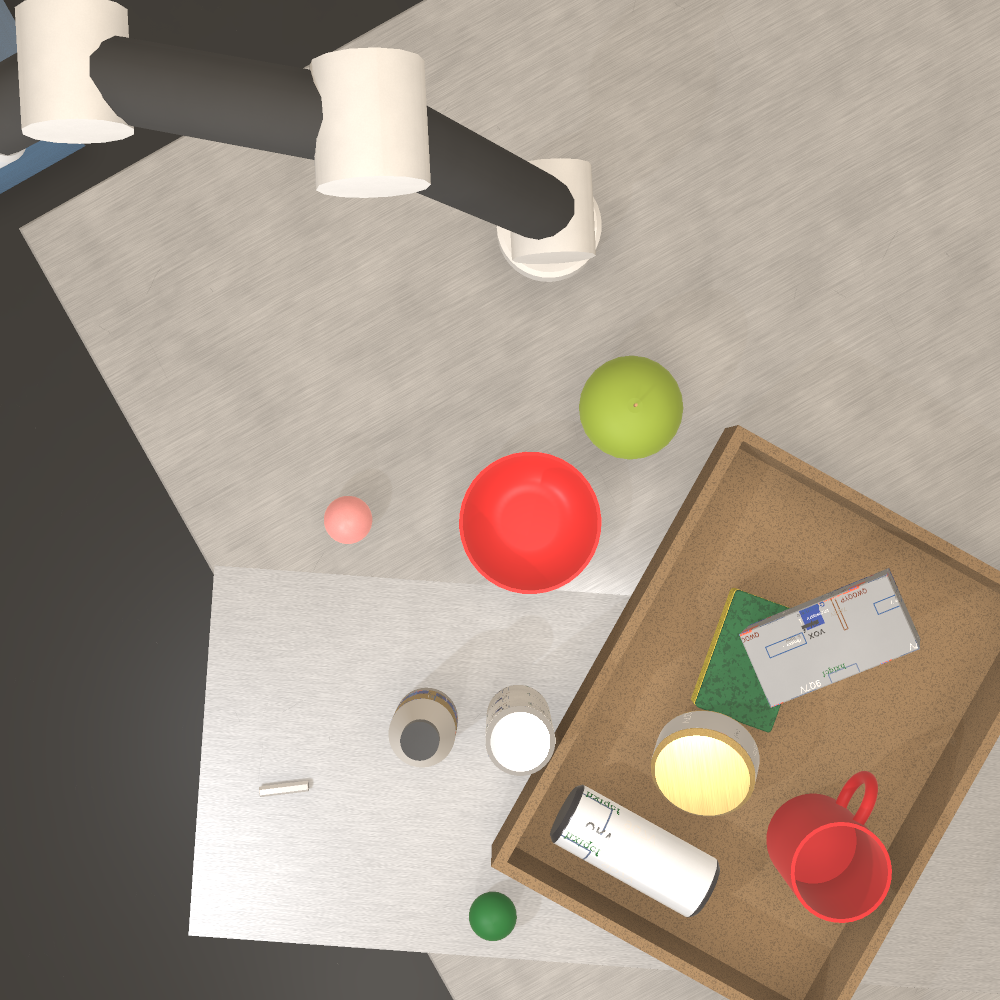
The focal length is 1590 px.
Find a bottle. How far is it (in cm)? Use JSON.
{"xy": [423, 727], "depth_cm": 121.8}
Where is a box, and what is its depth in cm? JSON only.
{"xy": [830, 638], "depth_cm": 120.5}
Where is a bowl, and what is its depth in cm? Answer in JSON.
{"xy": [530, 522], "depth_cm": 132.7}
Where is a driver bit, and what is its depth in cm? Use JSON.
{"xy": [284, 788], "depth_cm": 132.5}
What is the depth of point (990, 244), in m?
1.328
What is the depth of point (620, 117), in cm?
132.7
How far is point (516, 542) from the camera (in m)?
1.327
